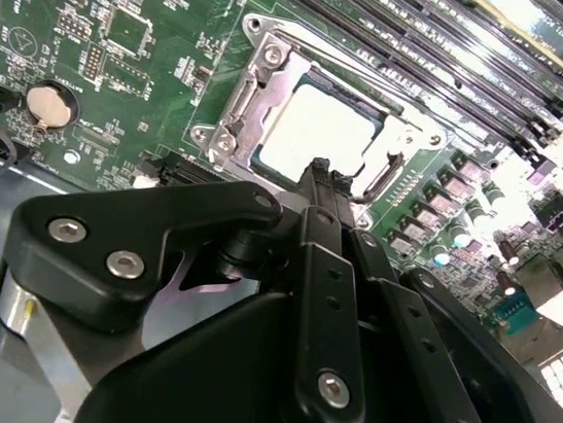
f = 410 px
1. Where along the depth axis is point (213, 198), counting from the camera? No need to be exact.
~10cm
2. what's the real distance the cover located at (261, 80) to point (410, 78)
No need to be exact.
~6cm
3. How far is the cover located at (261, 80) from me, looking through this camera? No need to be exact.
~18cm
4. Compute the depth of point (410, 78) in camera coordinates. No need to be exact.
~17cm
